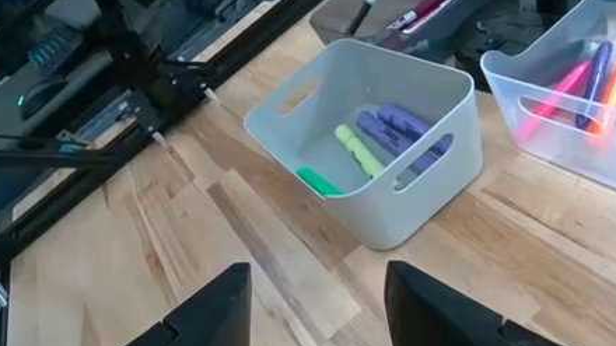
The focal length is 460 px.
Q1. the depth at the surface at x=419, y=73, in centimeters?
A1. approx. 39.3 cm

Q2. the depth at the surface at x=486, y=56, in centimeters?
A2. approx. 34.6 cm

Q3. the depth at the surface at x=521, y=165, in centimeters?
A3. approx. 36.6 cm

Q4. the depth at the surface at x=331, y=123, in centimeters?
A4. approx. 49.5 cm

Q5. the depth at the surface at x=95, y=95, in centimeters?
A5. approx. 98.4 cm

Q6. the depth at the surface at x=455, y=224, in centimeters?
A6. approx. 35.6 cm

